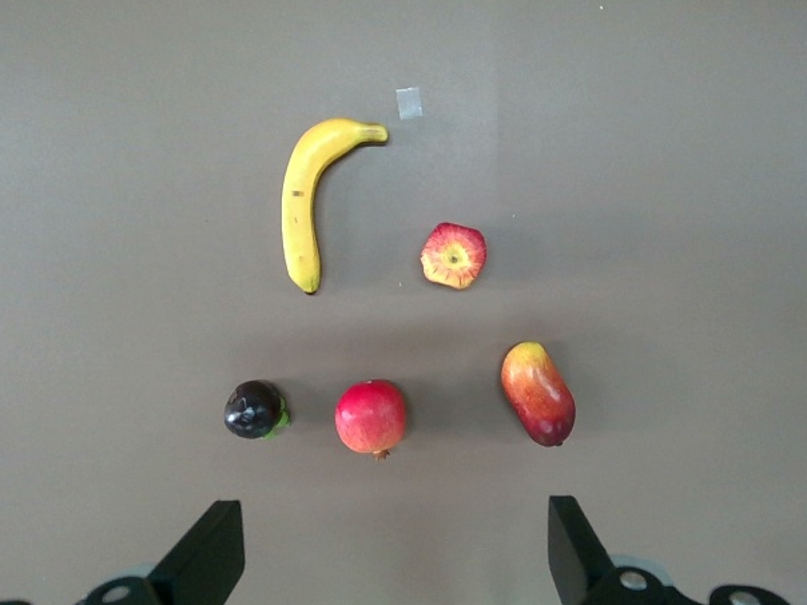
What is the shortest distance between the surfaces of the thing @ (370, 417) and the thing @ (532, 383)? 10.7 cm
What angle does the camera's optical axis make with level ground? 79 deg
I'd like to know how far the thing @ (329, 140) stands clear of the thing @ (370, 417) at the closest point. 10.8 cm
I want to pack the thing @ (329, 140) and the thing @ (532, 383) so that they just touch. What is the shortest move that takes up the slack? 21.3 cm
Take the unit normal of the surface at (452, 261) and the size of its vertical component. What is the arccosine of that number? 5 deg
